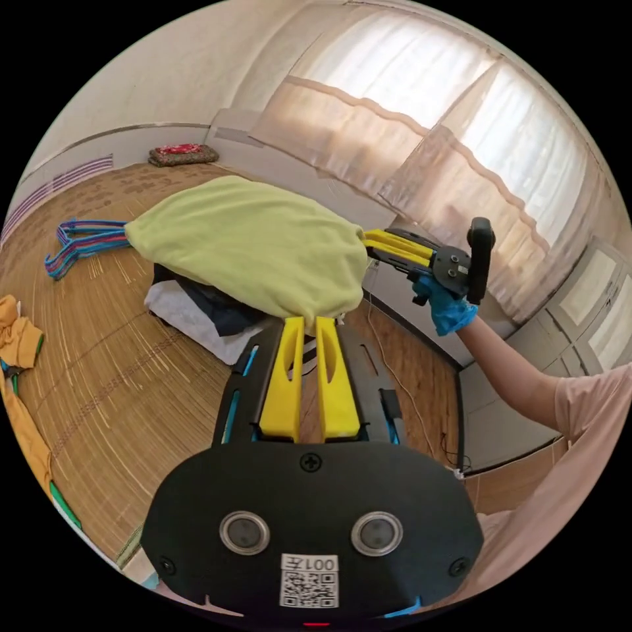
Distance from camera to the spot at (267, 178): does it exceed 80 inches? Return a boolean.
False
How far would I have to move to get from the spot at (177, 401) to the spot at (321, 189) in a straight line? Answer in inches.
54.5 inches
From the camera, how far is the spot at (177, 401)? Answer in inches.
8.4 inches
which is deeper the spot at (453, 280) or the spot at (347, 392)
The spot at (453, 280)
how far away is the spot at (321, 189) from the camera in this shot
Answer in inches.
43.7 inches
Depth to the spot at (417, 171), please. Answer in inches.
32.6 inches
